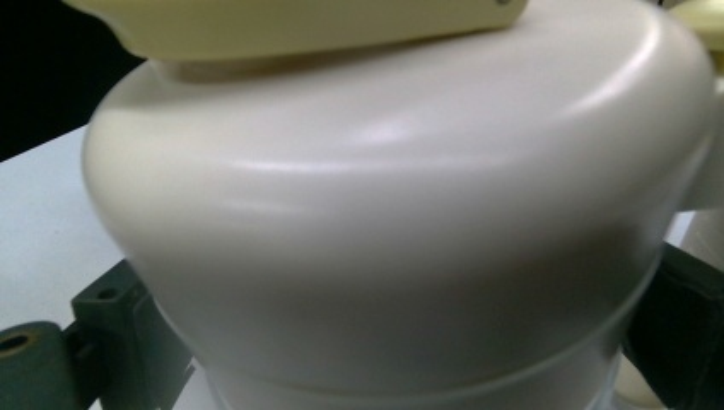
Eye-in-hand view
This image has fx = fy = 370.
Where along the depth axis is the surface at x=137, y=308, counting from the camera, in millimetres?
63 mm
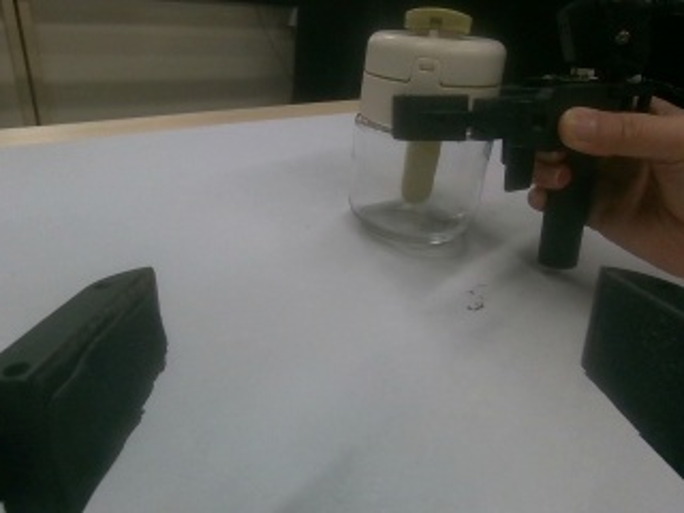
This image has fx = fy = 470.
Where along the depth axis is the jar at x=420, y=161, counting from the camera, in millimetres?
260 mm
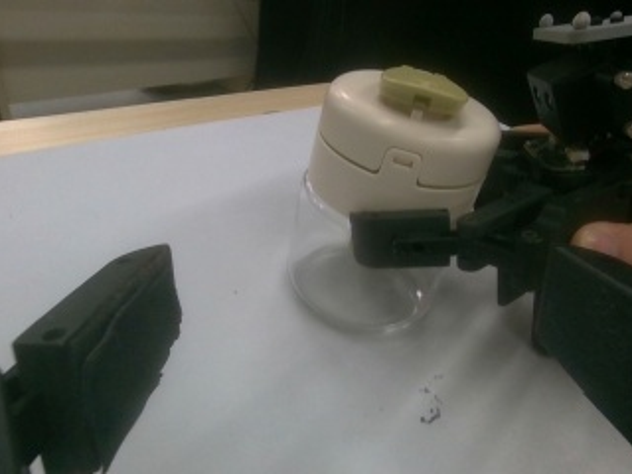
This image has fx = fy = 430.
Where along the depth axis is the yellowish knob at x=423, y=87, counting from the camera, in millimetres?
160 mm
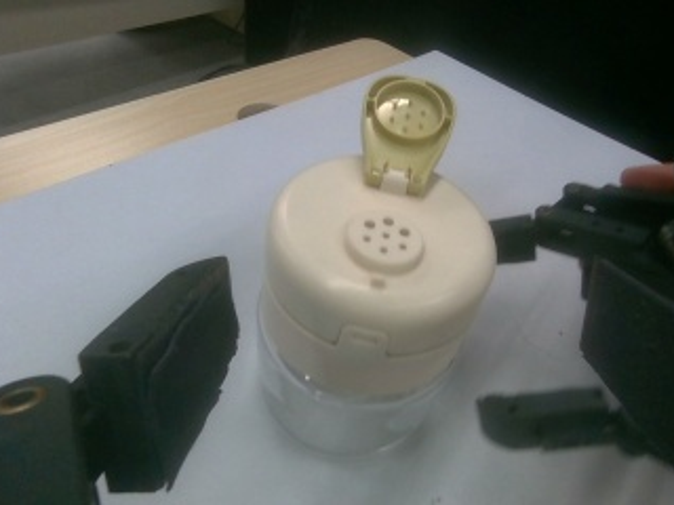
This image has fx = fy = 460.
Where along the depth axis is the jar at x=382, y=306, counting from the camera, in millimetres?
130 mm
